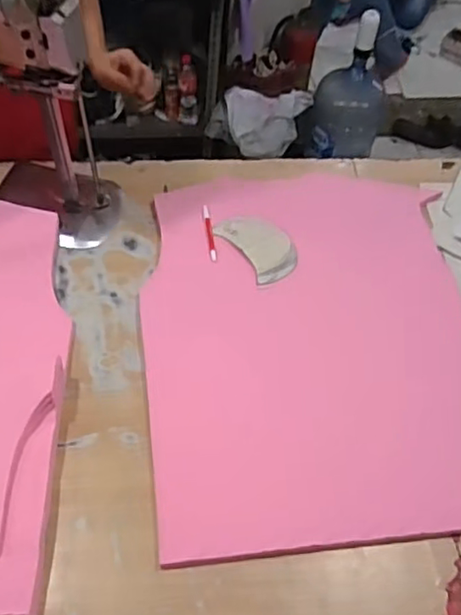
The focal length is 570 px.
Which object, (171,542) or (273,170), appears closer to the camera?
(171,542)

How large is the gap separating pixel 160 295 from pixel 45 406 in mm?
300

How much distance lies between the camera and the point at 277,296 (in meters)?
1.034

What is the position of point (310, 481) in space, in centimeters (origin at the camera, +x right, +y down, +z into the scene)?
(11.5, 25.6, 79.1)

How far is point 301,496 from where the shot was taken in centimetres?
77.5

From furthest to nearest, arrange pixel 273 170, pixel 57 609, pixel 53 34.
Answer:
pixel 273 170, pixel 53 34, pixel 57 609

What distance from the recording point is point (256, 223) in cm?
113.6

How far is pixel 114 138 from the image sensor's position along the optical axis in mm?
2322

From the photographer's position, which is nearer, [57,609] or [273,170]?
[57,609]

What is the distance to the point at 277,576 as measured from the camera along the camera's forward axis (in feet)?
2.332

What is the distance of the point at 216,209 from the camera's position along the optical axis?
1162 millimetres

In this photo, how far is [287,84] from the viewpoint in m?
2.352

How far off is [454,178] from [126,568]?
104.8 cm

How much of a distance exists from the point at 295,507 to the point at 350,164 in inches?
31.34

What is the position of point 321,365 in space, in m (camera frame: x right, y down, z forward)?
(0.148, 0.105, 0.942)

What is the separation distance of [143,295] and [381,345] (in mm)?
418

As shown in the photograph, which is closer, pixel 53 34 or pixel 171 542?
pixel 171 542

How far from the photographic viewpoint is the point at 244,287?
3.400 feet

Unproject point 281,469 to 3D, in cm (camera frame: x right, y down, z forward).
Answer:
(7.4, 24.1, 80.2)

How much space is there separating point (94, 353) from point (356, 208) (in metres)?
0.577

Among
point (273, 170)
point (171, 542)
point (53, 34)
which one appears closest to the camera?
point (171, 542)

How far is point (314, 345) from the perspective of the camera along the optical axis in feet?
3.171

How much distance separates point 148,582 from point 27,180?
2.735ft
